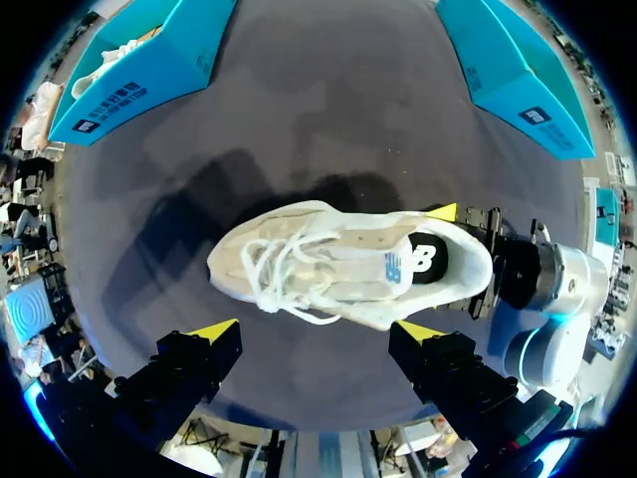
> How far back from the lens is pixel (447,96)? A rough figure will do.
211 mm
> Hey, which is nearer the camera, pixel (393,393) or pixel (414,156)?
pixel (414,156)
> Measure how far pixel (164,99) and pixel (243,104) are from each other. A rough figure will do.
145 mm
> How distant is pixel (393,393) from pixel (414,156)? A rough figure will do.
392 mm
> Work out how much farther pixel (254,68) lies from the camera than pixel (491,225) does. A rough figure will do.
28 mm
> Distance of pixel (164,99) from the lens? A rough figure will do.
200 mm
